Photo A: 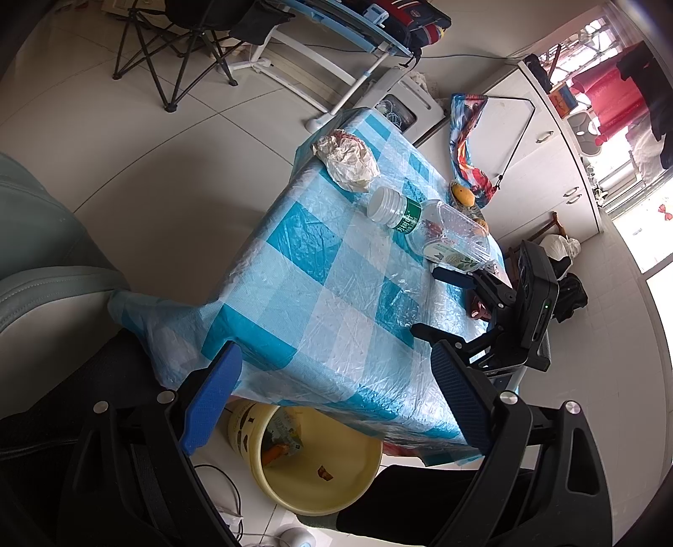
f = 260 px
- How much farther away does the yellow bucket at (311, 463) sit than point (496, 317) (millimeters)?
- 178 millimetres, approximately.
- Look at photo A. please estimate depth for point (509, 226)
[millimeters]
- Close to 1309 millimetres.
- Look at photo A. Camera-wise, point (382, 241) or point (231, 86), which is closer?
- I'd say point (382, 241).
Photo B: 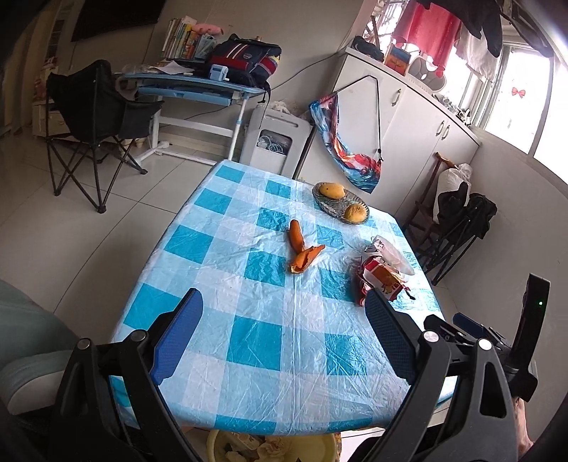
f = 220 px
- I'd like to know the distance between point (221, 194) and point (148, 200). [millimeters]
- My estimate is 763 millimetres.
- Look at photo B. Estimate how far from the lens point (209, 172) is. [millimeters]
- That's 430 millimetres.
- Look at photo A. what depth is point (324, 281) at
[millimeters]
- 200 millimetres from the camera.
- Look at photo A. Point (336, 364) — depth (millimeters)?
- Around 174 millimetres.
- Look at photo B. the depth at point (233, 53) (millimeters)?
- The depth is 762 millimetres.
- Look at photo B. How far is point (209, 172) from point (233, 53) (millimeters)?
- The distance is about 792 millimetres.
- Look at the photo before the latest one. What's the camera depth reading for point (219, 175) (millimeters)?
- Looks like 685 millimetres.
